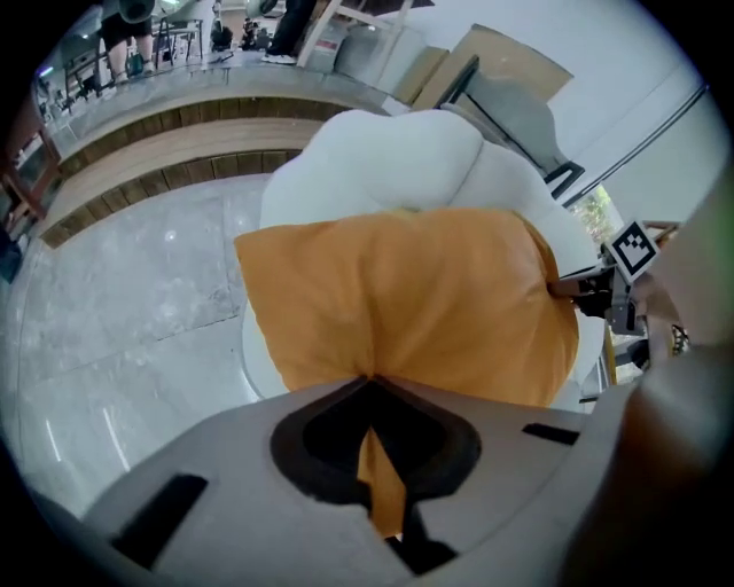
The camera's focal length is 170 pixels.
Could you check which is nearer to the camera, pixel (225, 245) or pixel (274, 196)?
Pixel (274, 196).

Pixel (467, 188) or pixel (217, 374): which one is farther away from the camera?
Pixel (467, 188).

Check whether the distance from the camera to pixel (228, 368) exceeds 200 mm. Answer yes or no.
Yes.

